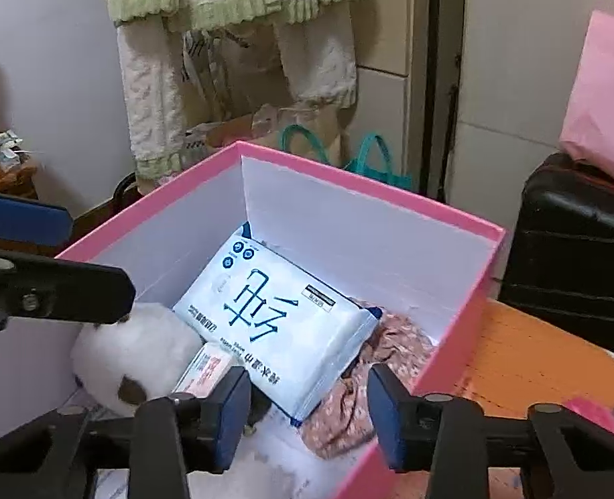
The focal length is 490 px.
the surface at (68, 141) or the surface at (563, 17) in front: The surface at (563, 17).
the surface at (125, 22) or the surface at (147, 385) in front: The surface at (147, 385).
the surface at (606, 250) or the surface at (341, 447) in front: The surface at (341, 447).
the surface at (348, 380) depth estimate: 28 cm.
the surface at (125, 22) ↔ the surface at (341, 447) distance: 78 cm.
